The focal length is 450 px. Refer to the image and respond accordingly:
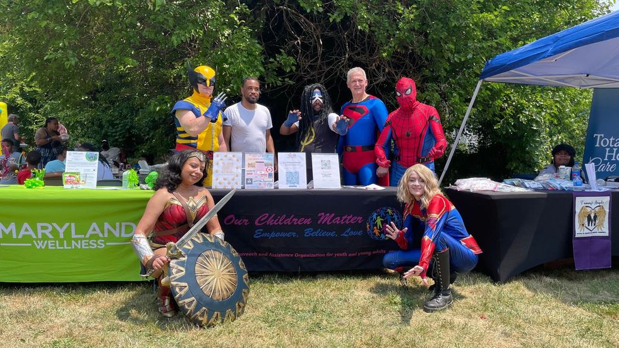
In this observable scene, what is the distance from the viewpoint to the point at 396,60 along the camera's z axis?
654 centimetres

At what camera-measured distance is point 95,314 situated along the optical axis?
2877 millimetres

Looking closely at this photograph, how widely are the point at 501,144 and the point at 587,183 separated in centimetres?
479

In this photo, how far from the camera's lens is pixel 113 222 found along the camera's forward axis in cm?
329

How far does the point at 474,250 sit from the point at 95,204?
8.90 feet

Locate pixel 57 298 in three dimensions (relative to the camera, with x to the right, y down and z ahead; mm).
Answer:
(-1761, 870, 3141)

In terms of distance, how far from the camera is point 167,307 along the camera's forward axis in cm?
281

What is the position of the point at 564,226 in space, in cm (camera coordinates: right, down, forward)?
(204, 42, 360)

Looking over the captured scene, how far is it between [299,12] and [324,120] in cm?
288

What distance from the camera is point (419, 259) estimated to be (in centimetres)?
299

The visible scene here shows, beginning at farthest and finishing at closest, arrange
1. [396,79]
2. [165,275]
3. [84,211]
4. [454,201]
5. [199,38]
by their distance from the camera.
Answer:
1. [396,79]
2. [199,38]
3. [454,201]
4. [84,211]
5. [165,275]

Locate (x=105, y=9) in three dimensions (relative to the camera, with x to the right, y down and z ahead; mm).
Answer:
(-2354, -1905, 5188)

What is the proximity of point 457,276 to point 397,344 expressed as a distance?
130cm

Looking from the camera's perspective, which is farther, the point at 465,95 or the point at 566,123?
the point at 566,123

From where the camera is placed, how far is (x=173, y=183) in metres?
2.90

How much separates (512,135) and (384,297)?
18.7ft

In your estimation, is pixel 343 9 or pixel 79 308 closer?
pixel 79 308

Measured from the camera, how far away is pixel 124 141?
575 inches

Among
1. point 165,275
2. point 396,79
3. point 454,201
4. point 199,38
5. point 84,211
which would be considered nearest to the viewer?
point 165,275

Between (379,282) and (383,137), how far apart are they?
4.00 ft

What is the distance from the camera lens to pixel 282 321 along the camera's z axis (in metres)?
2.79

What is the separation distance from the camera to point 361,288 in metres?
3.38

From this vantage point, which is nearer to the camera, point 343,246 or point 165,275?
point 165,275
